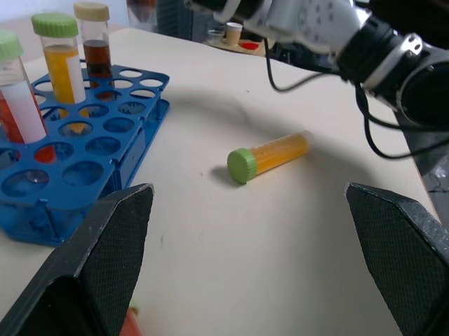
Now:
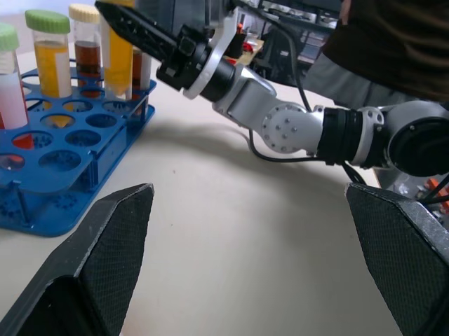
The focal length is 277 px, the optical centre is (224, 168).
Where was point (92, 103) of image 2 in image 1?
[108, 107]
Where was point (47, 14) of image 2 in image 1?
[53, 17]
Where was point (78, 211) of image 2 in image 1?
hidden
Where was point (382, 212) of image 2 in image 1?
on the gripper
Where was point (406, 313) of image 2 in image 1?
on the gripper
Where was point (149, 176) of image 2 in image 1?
[172, 177]
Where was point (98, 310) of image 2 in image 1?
on the gripper
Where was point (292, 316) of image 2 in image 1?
out of view
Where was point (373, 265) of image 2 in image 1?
on the gripper
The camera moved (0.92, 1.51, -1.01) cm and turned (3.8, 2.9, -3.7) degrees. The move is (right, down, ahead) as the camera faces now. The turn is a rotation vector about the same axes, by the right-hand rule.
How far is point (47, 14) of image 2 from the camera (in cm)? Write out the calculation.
Same point in image 1: (53, 17)
Lens distortion: too large to triangulate
Depth by eye ≈ 24.6 cm
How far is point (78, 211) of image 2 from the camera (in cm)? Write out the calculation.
Same point in image 1: hidden, so can't triangulate
Depth by eye ≈ 21.8 cm
